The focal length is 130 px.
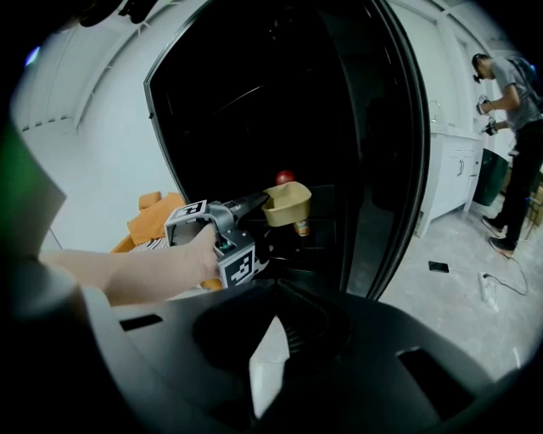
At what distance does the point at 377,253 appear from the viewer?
0.101 m

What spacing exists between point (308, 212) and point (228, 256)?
184 mm

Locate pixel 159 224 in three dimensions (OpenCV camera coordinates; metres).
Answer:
(-1.113, 0.078, 0.999)

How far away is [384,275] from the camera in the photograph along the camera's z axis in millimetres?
105

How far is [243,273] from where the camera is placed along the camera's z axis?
156 millimetres

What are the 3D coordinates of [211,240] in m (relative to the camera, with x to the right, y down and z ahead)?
(-0.085, 0.032, 0.161)

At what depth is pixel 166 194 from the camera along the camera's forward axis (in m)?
1.054

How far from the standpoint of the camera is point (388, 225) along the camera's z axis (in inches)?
3.27

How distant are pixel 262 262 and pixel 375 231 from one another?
0.179 m

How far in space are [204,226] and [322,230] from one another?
0.460m

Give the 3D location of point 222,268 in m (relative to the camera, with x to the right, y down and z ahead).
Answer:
(-0.056, 0.056, 0.126)

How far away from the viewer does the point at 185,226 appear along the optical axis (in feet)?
0.574

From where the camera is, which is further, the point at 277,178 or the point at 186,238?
the point at 277,178

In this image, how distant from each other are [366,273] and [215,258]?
18.5 cm

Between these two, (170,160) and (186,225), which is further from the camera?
(170,160)

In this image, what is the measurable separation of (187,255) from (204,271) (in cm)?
3.0

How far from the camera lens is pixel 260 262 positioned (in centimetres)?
21.2

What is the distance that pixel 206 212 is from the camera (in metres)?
0.174

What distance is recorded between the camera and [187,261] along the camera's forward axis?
0.460ft

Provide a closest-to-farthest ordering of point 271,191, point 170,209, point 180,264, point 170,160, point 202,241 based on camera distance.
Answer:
point 180,264 → point 202,241 → point 170,160 → point 271,191 → point 170,209

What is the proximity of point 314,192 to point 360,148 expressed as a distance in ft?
1.197

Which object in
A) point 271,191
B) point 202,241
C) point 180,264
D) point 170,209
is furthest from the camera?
point 170,209

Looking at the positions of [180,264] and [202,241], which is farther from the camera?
[202,241]
